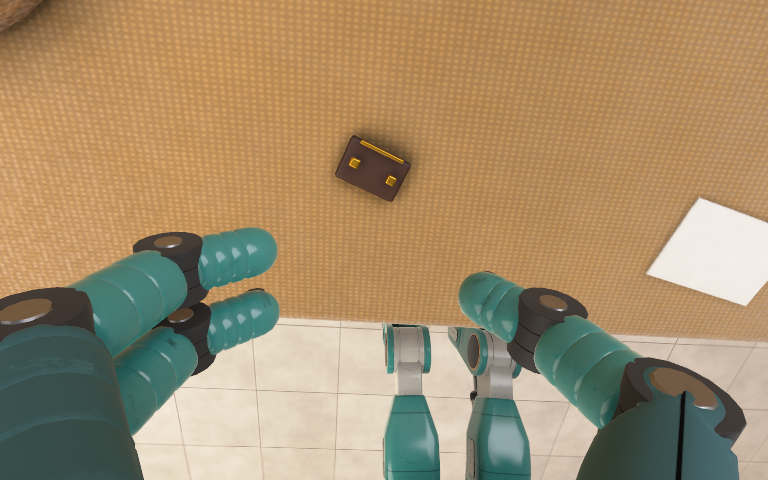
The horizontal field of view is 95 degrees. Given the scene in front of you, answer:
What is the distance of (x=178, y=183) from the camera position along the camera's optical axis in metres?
0.296

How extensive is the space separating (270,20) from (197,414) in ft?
5.301

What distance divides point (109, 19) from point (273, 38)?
0.371 ft

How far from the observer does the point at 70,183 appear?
29.3 centimetres

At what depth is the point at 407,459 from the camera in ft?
2.277

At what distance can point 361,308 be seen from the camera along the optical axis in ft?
1.144

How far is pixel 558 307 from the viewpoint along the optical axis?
0.324 ft

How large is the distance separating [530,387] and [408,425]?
923 millimetres

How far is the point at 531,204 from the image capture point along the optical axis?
0.312 m

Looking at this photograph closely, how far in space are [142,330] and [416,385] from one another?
750 mm

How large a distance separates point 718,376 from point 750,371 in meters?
0.126

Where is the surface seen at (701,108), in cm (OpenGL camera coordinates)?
(25.3, 10.5, -28.4)

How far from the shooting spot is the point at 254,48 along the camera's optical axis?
259 mm

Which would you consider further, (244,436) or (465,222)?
(244,436)

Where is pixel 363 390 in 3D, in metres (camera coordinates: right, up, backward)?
(-0.082, -0.599, -1.416)

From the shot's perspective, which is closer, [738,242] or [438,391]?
[738,242]

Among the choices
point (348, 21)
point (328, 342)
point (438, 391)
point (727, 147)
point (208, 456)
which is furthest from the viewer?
point (208, 456)

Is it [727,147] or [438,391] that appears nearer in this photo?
[727,147]

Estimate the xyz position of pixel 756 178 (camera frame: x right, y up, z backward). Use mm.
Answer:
(322, 53, -308)

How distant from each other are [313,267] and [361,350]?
3.546 feet

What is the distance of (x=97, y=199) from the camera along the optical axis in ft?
0.981

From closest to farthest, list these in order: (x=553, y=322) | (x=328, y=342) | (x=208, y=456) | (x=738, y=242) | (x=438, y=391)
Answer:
1. (x=553, y=322)
2. (x=738, y=242)
3. (x=328, y=342)
4. (x=438, y=391)
5. (x=208, y=456)

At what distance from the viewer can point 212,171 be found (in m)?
0.293
